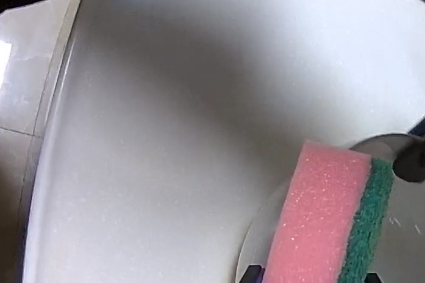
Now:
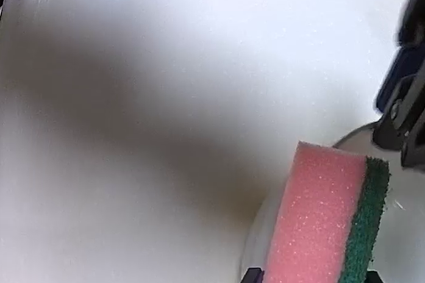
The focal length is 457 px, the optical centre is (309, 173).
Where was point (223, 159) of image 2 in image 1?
[264, 157]
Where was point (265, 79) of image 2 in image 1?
[308, 89]
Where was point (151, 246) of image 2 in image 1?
[189, 229]
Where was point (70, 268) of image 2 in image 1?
[110, 240]
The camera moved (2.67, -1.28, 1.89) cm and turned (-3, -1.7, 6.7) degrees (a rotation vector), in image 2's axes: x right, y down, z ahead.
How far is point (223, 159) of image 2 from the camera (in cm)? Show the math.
Match in image 1: (264, 157)
Lens distortion: small
Without the rotation = (264, 157) rotated by (3, 1.7, -6.7) degrees = (275, 138)
Parallax in x = 275 - 223 = 52 px
Pixels from centre = 275 - 309 = -34 px
Depth = (focal length · move right - pixels from centre · move ahead) / parallax = (457 · 2.67 - (-34) · 1.89) / 52 = (1220.19 - (-64.26)) / 52 = 1284.45 / 52 = 24.7 cm
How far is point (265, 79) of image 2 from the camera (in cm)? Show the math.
Match in image 1: (308, 89)
Lens distortion: small
Without the rotation = (308, 89) rotated by (3, 1.7, -6.7) degrees = (310, 64)
Parallax in x = 310 - 265 = 45 px
Pixels from centre = 310 - 309 = 1 px
Depth = (focal length · move right - pixels from centre · move ahead) / parallax = (457 · 2.67 - 1 · 1.89) / 45 = (1220.19 - 1.89) / 45 = 1218.3 / 45 = 27.1 cm
